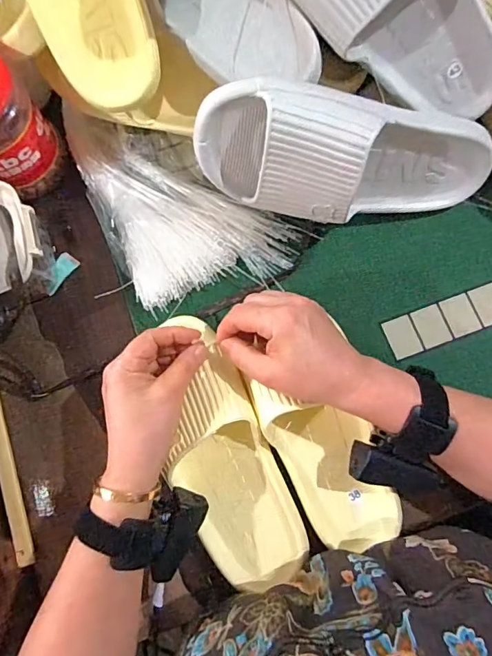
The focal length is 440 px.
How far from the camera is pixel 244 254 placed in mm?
450

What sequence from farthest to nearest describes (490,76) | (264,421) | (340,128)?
(490,76) > (264,421) > (340,128)

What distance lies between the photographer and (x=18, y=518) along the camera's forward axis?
0.42 metres

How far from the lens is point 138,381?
344 millimetres

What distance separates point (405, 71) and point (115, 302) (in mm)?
361

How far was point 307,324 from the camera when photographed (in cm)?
33.8

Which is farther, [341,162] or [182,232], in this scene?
[182,232]

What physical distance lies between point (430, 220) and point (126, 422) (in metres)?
0.36

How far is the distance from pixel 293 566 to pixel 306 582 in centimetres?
2.4

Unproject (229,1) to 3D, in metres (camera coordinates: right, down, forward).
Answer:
(-0.014, -0.276, 0.377)

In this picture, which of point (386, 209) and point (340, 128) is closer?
point (340, 128)

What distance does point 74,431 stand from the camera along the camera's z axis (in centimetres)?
44.1

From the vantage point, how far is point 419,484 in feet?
1.37

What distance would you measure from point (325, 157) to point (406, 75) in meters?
0.15

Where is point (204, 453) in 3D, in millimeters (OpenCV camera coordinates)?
(-39, 116, 413)

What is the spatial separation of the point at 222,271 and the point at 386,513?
271 mm

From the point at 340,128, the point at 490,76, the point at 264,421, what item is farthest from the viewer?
the point at 490,76

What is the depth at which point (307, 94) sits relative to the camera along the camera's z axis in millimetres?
341

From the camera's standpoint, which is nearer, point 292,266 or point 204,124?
point 204,124

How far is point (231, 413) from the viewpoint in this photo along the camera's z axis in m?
0.37

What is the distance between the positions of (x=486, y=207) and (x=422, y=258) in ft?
0.28

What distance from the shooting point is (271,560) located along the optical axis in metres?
0.39

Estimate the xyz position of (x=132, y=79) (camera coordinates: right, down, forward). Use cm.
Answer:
(-9.5, -20.8, 37.2)
